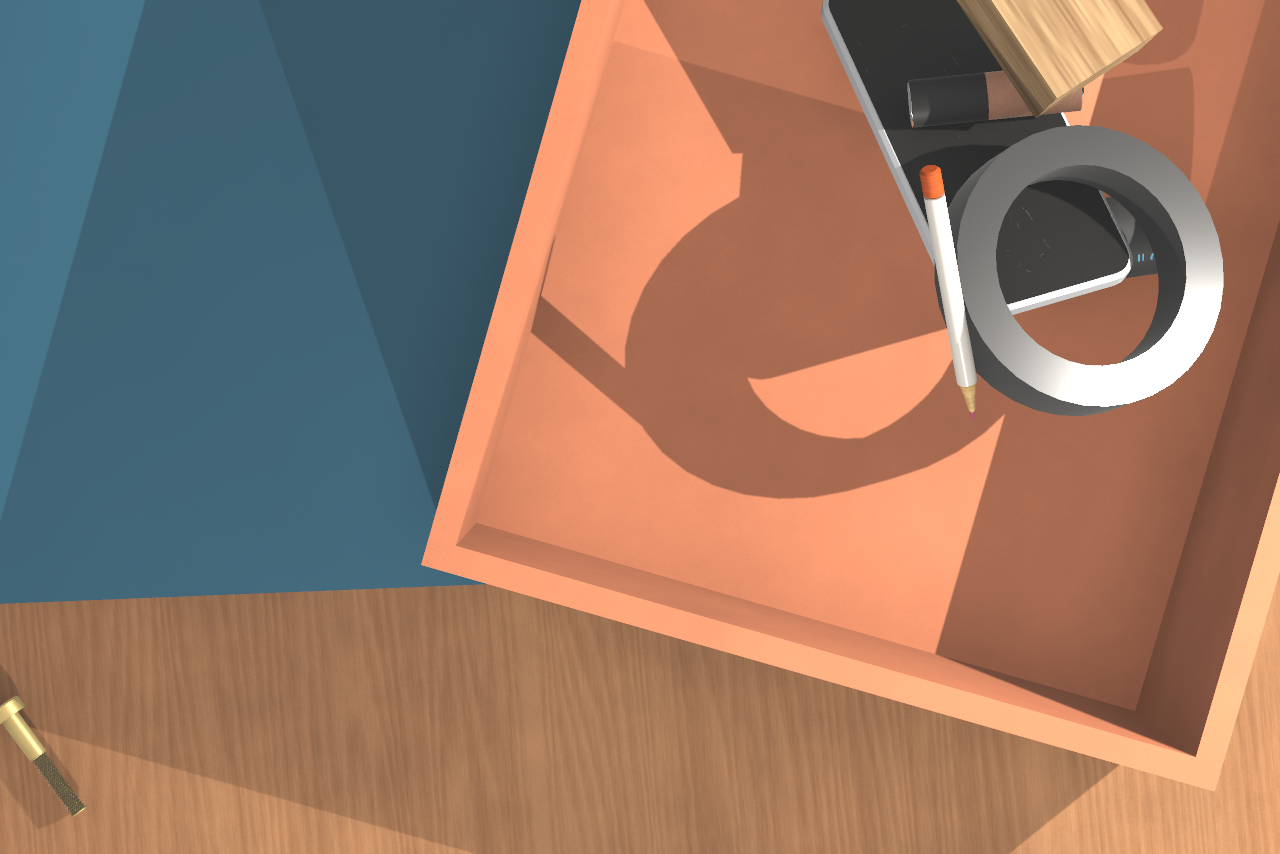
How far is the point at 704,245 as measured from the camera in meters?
1.060

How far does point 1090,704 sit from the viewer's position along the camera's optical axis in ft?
3.408

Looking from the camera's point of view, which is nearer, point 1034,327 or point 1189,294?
point 1189,294

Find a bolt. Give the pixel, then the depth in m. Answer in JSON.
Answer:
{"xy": [37, 753], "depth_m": 1.060}

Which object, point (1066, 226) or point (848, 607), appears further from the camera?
point (848, 607)

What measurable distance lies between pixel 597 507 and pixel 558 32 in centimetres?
19.4

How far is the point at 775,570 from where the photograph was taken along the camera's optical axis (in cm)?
106.4

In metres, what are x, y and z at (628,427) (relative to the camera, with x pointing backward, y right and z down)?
(-1.063, -0.005, 0.000)

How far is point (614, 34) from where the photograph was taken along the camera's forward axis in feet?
3.444

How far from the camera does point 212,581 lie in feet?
3.503

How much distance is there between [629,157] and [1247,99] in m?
0.251

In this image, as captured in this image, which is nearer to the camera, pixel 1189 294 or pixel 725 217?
pixel 1189 294

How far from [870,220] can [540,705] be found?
0.785ft

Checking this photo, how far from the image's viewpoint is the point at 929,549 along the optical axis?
106.4cm

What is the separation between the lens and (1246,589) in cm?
94.7

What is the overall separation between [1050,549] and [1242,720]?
106 mm

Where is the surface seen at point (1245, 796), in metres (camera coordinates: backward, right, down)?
(-1.071, 0.248, 0.152)

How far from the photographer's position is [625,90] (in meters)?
1.058
